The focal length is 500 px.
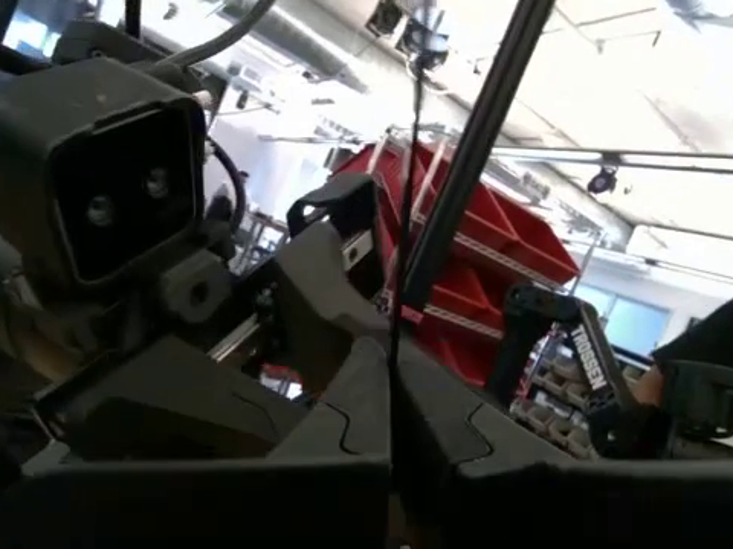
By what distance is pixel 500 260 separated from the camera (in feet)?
7.365

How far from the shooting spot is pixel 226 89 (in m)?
4.307

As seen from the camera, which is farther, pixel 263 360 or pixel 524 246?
pixel 524 246

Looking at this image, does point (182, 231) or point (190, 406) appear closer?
point (190, 406)

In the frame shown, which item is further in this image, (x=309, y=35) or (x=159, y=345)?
(x=309, y=35)

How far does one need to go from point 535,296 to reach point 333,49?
3.664 m

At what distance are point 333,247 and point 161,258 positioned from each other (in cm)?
5.3

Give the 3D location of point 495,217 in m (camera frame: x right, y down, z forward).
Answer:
(0.582, -0.259, 2.279)

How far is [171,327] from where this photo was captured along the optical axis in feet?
0.474

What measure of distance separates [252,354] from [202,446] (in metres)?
0.050

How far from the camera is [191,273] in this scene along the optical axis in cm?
14.8

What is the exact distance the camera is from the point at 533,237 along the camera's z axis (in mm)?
2450

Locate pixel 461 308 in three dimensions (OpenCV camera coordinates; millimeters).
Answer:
(432, 157, 2282)

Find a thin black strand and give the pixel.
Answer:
(403, 229)

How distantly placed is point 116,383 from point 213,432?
2.5 centimetres

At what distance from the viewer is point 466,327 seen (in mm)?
2347

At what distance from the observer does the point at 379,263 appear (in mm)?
215

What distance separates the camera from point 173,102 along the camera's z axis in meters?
0.133
